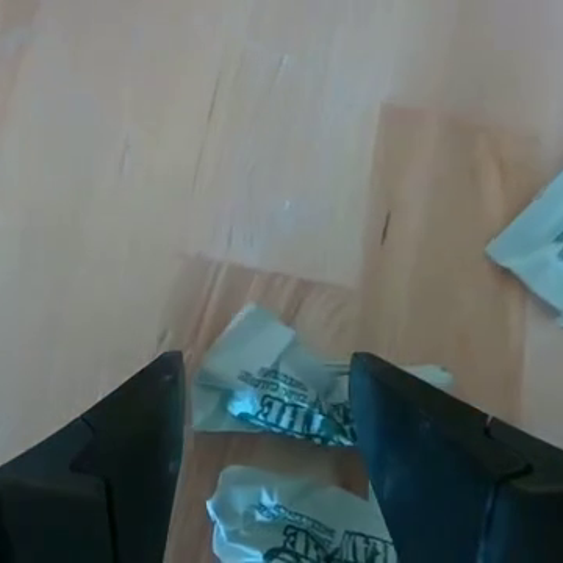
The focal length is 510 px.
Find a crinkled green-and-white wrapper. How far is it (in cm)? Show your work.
Location: (269, 388)
Opposite edges: (272, 430), (283, 325)
Size in pixels = sqrt((283 - 272)**2 + (430 - 325)**2) = 106 px
True size ~ 2.3 cm
Depth = focal length * true size / size in pixels = 510 * 2.3 / 106 = 11.1 cm
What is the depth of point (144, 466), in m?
0.071
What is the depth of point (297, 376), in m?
0.110
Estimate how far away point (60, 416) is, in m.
0.108
